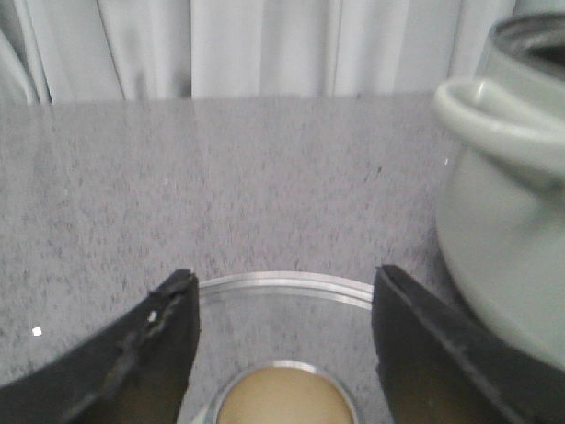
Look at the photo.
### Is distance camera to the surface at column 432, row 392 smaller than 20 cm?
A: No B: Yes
B

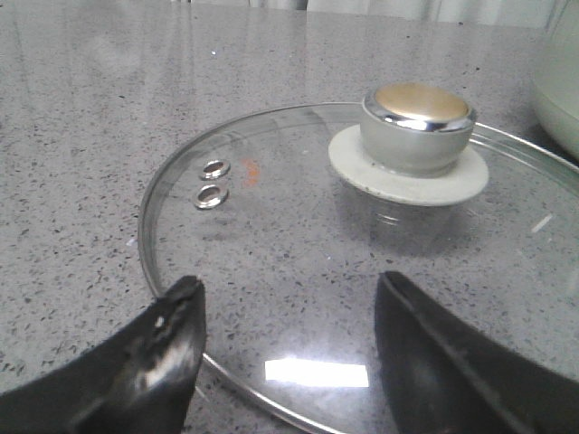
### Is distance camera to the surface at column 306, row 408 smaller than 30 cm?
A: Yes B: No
A

